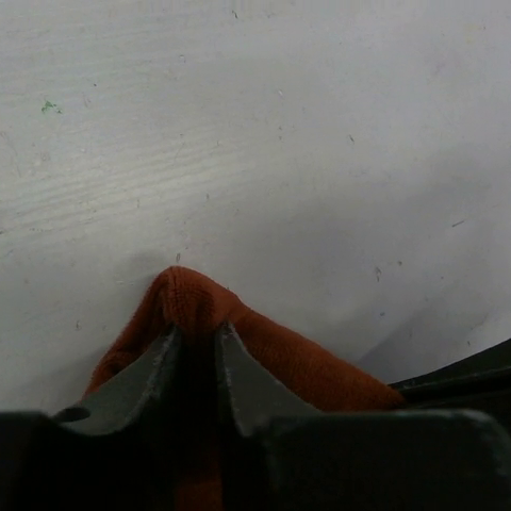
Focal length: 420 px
- the brown cloth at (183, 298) camera distance: 0.14 metres
